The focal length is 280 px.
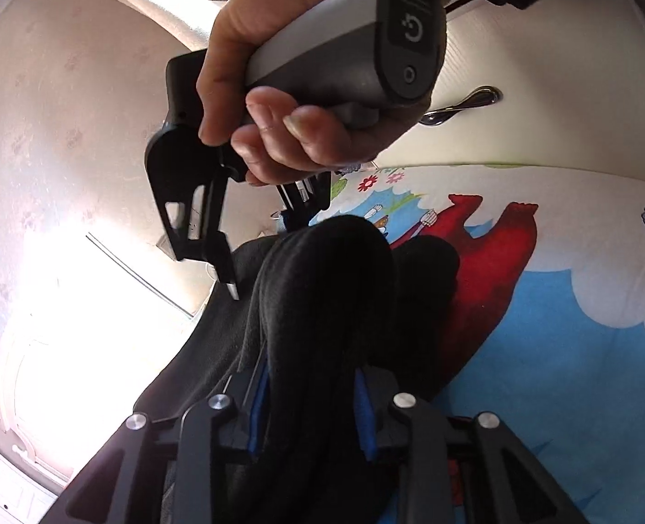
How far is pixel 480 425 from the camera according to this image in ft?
0.200

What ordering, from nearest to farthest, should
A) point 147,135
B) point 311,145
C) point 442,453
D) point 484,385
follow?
point 442,453 → point 311,145 → point 484,385 → point 147,135

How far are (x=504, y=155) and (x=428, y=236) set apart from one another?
0.441 ft

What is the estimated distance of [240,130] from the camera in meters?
0.093

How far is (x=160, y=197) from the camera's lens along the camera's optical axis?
5.33 inches

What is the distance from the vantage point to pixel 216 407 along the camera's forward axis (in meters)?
0.069

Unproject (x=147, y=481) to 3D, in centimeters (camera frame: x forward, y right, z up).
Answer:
(4.4, -4.4, -5.4)

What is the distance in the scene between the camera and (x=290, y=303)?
0.320ft

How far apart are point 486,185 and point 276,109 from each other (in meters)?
0.201

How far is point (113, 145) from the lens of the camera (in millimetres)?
679

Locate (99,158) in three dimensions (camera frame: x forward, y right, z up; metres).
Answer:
(0.669, -0.727, 0.358)

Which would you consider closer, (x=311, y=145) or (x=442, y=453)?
(x=442, y=453)

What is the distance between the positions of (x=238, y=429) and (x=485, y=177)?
0.252 metres

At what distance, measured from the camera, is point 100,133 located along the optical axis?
64.9 centimetres

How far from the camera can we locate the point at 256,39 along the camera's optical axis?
73 mm

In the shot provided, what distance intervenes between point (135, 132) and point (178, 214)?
83.9cm

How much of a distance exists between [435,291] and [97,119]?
1.074m

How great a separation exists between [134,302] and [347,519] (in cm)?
96.1

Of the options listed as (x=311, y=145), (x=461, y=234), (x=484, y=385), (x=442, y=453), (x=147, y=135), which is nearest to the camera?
(x=442, y=453)

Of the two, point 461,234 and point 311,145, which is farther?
point 461,234

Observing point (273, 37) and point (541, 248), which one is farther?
point (541, 248)

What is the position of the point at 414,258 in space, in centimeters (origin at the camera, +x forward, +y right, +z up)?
(14.7, 5.0, 0.2)

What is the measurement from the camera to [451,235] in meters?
0.201
